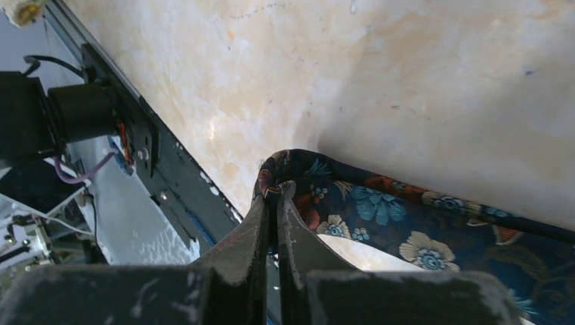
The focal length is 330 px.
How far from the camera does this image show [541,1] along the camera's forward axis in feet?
0.316

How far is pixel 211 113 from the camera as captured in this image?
0.251 metres

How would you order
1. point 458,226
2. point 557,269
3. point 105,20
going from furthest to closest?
point 105,20
point 458,226
point 557,269

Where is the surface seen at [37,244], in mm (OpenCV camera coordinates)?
(-1971, 644, 2552)

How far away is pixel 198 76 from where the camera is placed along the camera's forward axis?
0.814ft

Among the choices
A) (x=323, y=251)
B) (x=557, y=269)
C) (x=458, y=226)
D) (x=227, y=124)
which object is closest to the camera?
(x=323, y=251)

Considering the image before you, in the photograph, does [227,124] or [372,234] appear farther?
[227,124]

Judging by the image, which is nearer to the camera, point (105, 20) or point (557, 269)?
point (557, 269)

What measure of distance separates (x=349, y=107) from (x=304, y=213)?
0.059 meters

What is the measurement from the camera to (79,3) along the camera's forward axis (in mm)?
400

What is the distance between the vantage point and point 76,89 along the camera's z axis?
1.137ft

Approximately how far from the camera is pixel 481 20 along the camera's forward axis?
108mm

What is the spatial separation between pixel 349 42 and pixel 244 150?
0.115m

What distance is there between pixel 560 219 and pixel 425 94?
6.2 centimetres

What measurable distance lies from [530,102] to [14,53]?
28.50 inches

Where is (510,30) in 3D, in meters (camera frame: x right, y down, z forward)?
(0.071, -0.042, 0.104)

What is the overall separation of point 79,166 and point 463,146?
28.56 inches

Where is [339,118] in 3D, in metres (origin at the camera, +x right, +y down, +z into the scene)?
(0.026, -0.022, 0.165)

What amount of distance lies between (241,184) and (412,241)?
0.139 metres

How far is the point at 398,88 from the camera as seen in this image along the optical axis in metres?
0.137

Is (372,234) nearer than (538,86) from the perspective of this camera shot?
No

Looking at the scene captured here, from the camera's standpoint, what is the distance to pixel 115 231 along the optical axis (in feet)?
1.991

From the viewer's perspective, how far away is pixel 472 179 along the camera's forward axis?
0.416 ft
